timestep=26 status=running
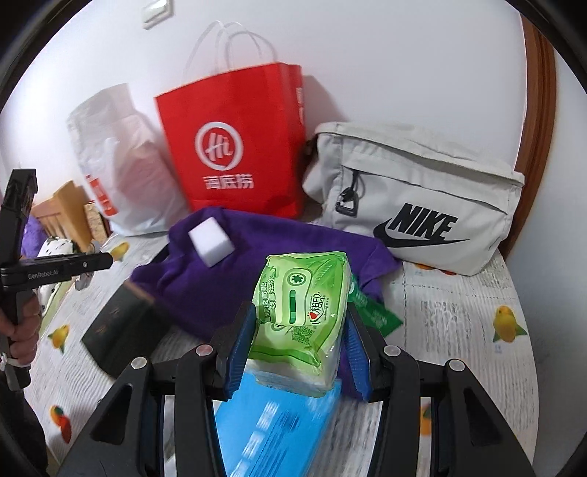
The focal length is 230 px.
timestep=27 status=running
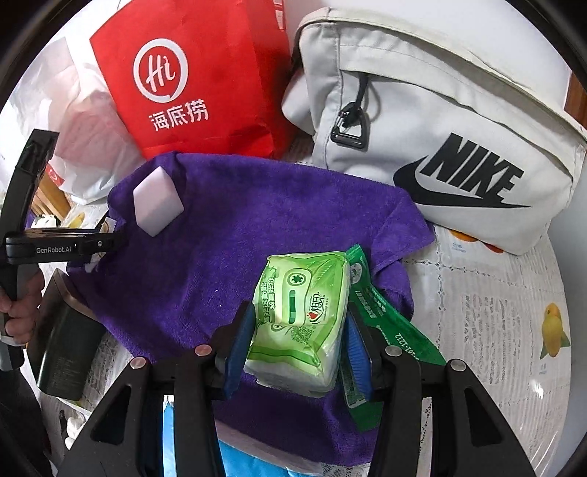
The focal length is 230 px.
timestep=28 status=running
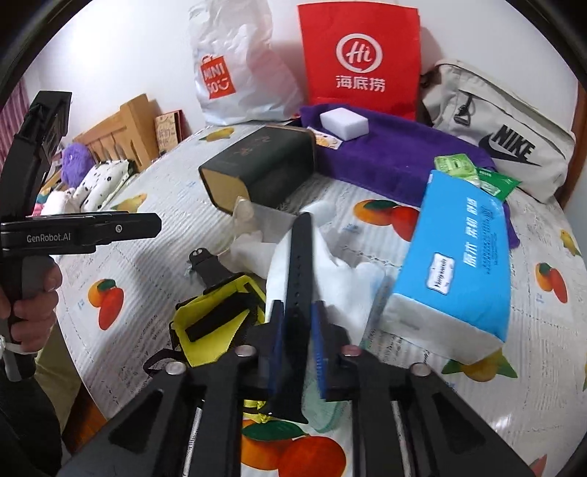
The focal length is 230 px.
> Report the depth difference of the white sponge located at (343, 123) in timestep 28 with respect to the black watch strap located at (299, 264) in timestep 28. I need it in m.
0.180
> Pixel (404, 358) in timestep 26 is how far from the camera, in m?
0.068
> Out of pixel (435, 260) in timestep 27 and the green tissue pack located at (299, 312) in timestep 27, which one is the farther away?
pixel (435, 260) in timestep 27
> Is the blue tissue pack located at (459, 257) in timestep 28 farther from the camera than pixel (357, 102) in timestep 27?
No.
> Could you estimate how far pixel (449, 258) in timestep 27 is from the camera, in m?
0.177
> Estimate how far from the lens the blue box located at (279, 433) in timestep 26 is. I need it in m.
0.128
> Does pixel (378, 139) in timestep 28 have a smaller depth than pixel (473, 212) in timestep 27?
No.
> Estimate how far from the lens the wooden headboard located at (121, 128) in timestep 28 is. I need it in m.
0.701
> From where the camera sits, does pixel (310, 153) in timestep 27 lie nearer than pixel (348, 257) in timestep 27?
No.
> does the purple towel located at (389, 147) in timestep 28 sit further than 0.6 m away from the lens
No.
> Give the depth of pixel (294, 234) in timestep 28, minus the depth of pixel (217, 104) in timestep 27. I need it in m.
-0.035
